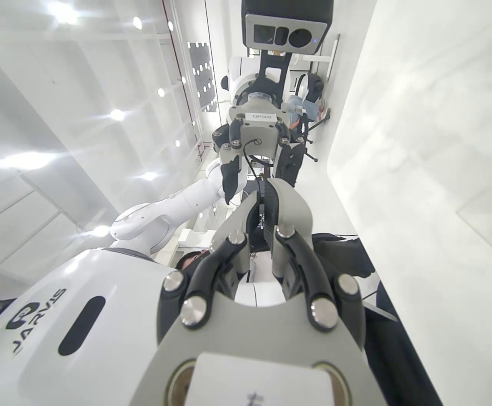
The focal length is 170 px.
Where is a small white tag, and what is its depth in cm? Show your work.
Location: (223, 380)
Endpoints: (191, 379), (329, 379)
Size in pixels = 329 - 191 = 138 px
Actual size ≈ 3.8 cm
Distance = focal length * actual size / size in pixels = 170 * 3.8 / 138 = 4.7 cm
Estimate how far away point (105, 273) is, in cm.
31.5
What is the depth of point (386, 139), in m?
0.289
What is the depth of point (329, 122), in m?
2.253
